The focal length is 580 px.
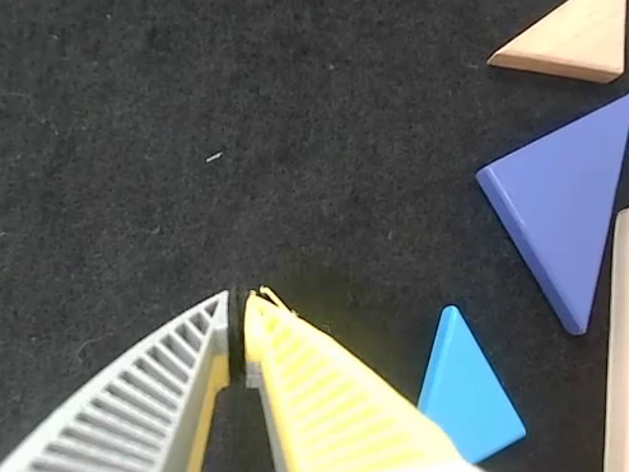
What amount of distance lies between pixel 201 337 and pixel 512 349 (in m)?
0.08

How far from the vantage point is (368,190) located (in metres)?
0.16

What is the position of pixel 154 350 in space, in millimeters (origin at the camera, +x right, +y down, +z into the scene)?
(-31, 22, 110)

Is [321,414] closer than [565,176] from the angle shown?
Yes

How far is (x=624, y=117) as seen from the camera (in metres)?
0.16

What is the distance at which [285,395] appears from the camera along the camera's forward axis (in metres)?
0.10

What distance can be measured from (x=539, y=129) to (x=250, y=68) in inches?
3.22

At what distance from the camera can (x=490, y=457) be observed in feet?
0.49

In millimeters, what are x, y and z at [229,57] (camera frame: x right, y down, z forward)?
(-24, -50, 161)

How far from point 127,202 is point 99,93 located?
3.2cm

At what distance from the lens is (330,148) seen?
0.16 m

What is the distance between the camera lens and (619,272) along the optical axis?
15.7 cm

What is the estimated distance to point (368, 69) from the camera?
0.16 metres

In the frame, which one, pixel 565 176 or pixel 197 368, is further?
pixel 565 176

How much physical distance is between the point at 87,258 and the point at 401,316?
0.08 metres

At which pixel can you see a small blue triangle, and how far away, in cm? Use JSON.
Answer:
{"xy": [466, 388], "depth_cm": 14.2}

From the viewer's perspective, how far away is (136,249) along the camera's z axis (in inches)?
5.89

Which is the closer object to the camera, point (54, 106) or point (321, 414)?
point (321, 414)
